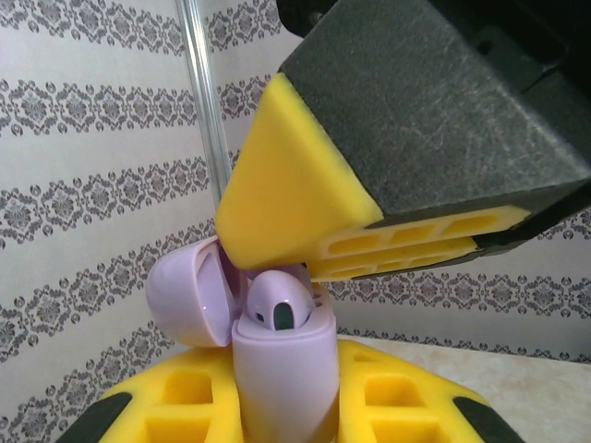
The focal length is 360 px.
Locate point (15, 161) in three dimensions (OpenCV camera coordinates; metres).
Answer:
(-0.353, -0.081, 0.463)

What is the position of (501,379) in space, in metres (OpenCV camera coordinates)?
(0.308, 0.225, 0.521)

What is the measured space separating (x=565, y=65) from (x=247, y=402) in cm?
8.4

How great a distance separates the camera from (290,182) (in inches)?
2.66

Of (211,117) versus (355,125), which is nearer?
(355,125)

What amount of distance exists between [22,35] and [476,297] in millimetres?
798

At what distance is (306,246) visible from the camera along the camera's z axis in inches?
2.69

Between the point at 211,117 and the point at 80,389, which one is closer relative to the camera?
the point at 80,389

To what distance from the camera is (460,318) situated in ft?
2.166

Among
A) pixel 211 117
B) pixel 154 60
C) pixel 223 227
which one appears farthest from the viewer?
pixel 211 117

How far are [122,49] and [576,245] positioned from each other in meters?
0.794

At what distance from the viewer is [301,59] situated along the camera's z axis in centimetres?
6.8

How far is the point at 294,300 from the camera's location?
6.7cm

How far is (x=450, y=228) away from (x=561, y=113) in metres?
0.027

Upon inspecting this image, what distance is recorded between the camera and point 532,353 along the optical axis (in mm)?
620

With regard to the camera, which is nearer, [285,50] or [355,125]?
[355,125]

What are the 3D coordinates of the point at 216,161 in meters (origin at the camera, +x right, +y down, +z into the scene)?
(-0.157, -0.137, 0.782)

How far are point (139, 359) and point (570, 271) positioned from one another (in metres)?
0.717

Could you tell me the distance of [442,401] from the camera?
0.061m

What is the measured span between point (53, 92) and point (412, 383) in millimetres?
604

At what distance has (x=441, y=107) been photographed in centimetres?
6.1

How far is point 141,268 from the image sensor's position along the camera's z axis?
630 mm

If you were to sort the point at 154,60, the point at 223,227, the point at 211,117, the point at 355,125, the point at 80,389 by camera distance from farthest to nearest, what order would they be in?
the point at 211,117 > the point at 154,60 > the point at 80,389 > the point at 223,227 > the point at 355,125
